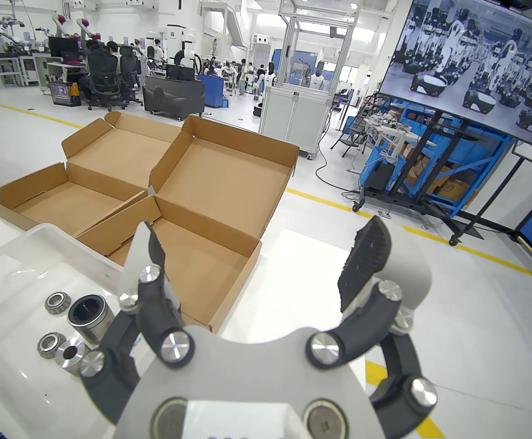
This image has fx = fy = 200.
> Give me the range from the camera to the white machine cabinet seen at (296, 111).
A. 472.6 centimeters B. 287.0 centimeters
B
